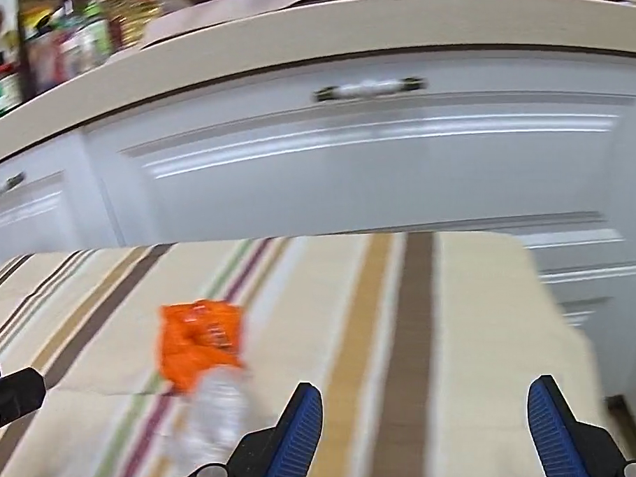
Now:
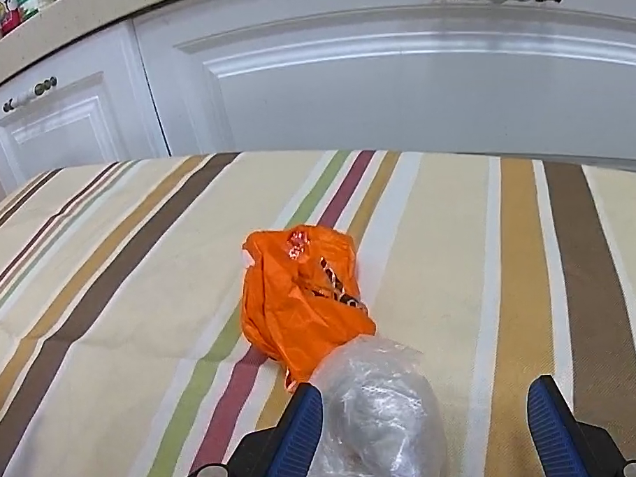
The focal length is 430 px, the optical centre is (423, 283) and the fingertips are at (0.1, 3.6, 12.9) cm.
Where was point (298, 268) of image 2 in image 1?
[194, 330]
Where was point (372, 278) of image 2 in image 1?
[255, 336]
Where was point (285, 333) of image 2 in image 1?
[180, 372]
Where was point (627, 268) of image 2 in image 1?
[448, 313]
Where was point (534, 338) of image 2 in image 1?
[360, 371]
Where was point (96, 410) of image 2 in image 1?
[67, 441]
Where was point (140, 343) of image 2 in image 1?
[98, 386]
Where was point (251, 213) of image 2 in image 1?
[178, 293]
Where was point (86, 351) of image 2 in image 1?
[59, 395]
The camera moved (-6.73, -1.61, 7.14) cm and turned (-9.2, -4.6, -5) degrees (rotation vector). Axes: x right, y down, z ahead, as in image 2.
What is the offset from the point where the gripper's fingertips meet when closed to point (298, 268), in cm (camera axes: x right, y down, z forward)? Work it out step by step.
In image 1: (194, 330)
Lens distortion: too large to triangulate
Estimated depth ≈ 16.0 cm
Right of the camera ≈ -4.8 cm
Down from the camera ≈ -0.6 cm
From the fingertips = (right, down, depth) - fingertips = (-4.8, -0.6, 16.0) - (0.1, 3.6, 12.9) = (-4.9, -4.2, 3.1) cm
Is that point where the fingertips would close? no
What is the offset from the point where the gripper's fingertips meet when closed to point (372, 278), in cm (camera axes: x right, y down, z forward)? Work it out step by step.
In image 1: (255, 336)
Lens distortion: too large to triangulate
Estimated depth ≈ 21.3 cm
Right of the camera = (x - centre x) * depth / focal length = (372 - 423) * 21.3 / 430 = -2.5 cm
Down from the camera = (y - centre y) * depth / focal length = (278 - 283) * 21.3 / 430 = -0.2 cm
From the fingertips = (right, down, depth) - fingertips = (-2.5, -0.2, 21.3) - (0.1, 3.6, 12.9) = (-2.6, -3.8, 8.4) cm
Is that point where the fingertips would close? no
